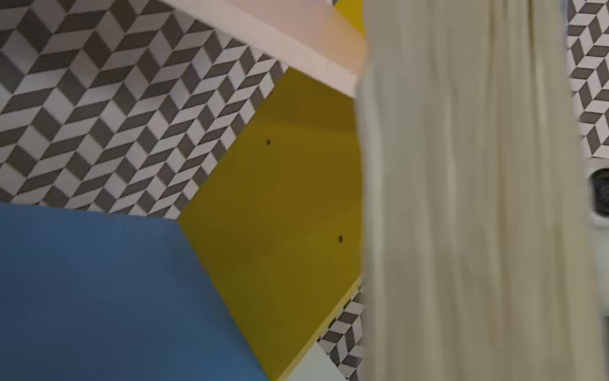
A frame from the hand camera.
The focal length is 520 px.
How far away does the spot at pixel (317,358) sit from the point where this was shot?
around 81.8cm

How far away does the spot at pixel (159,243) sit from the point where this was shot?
around 54.7cm

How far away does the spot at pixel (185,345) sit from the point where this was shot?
around 47.8cm

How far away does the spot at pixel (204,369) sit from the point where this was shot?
around 47.1cm

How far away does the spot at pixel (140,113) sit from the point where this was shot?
around 59.1cm

